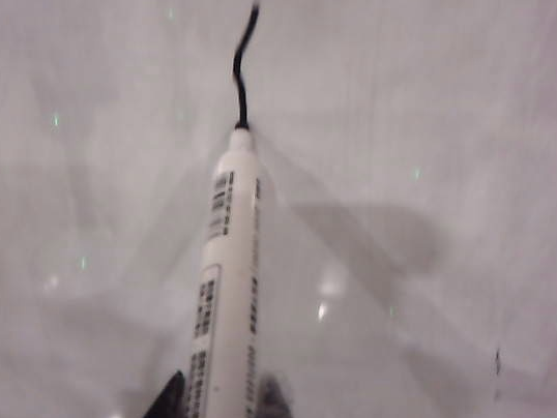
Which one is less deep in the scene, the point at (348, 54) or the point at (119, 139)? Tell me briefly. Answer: Pretty sure it's the point at (348, 54).
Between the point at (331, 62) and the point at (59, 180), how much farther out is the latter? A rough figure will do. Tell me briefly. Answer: Estimated 0.03 metres.
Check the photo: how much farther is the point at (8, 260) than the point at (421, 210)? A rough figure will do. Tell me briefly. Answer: Approximately 0.04 metres.
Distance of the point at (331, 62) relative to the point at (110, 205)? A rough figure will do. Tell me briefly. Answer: The distance is about 0.10 metres.
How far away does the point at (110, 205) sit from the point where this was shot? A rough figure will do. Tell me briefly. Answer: About 0.18 metres from the camera.
